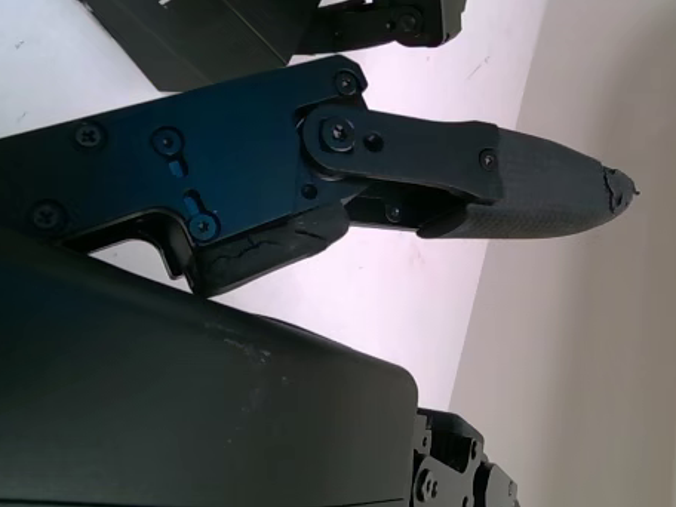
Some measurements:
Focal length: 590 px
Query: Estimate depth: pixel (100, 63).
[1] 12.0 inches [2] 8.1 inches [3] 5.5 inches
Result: 2
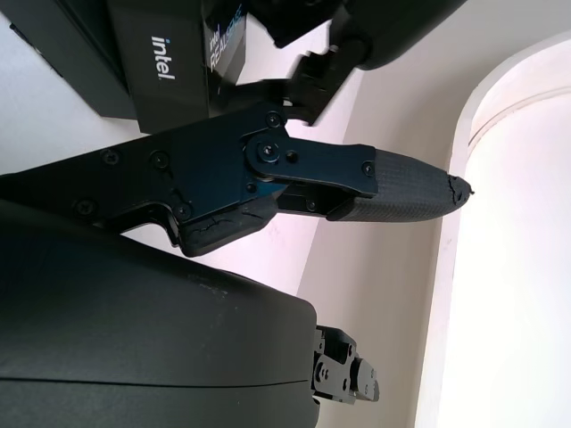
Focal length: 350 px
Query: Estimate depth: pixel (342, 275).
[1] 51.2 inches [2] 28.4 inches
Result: 2
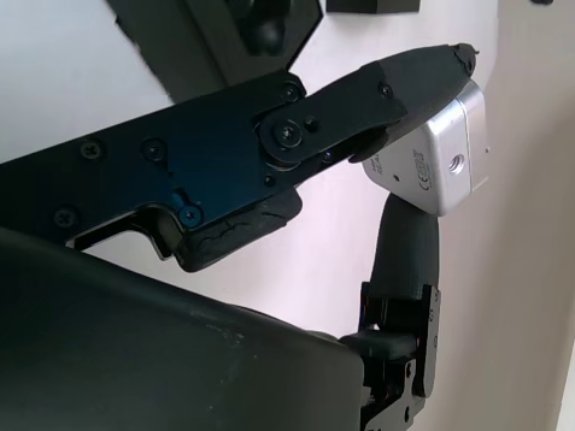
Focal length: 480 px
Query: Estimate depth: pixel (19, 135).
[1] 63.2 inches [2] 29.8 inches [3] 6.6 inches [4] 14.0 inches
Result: 3
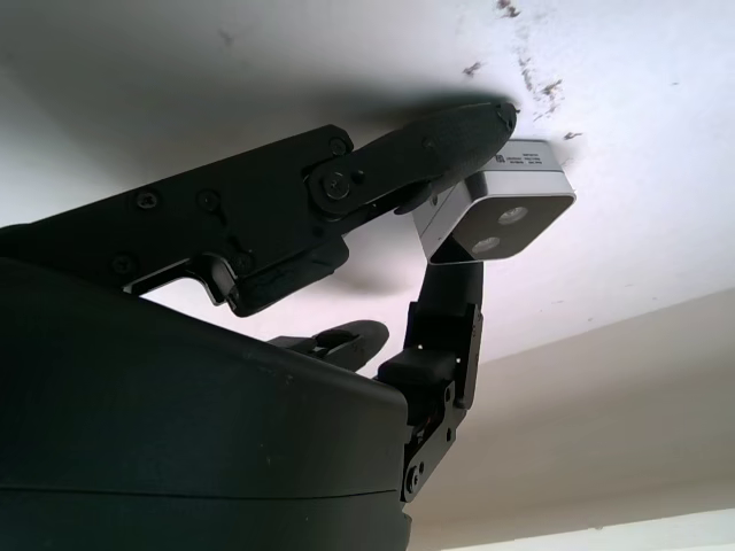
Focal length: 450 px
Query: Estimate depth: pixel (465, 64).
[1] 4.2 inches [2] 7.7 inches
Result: 1
